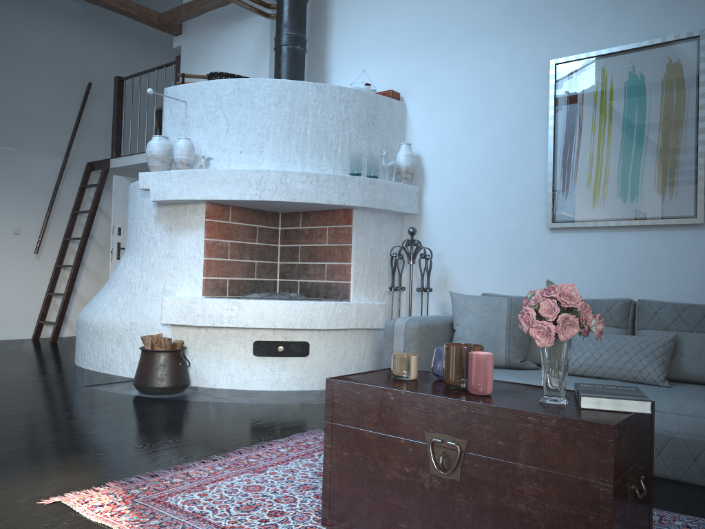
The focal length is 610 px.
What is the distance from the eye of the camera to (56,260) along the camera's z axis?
24.7 ft

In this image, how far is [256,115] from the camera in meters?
4.56

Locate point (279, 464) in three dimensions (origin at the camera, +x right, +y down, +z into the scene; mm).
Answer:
(-318, 876, 2674)

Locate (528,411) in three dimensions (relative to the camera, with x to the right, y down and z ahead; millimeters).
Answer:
(462, 386, 1604)

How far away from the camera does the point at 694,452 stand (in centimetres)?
257

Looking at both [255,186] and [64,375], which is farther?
[64,375]

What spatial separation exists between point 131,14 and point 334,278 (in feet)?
12.4

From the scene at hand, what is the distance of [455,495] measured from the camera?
5.67ft

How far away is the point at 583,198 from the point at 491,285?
0.91m

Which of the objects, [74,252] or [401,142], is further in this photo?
[74,252]

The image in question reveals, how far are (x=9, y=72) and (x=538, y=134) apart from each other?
20.2 feet

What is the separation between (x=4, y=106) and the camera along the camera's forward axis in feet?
23.3

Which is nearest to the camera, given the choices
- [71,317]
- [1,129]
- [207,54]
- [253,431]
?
[253,431]

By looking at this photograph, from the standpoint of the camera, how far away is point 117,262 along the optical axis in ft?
24.8

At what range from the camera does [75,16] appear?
776cm

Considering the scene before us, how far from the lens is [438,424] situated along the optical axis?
177cm

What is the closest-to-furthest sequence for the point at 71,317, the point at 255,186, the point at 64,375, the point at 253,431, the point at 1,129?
1. the point at 253,431
2. the point at 255,186
3. the point at 64,375
4. the point at 1,129
5. the point at 71,317

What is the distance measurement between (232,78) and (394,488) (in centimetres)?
358

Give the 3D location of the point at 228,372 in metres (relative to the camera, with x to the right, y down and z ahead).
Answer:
(-0.91, 0.80, 4.49)

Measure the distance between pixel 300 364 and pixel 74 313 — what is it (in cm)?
454

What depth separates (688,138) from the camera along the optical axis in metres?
3.75

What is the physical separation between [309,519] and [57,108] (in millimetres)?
7114
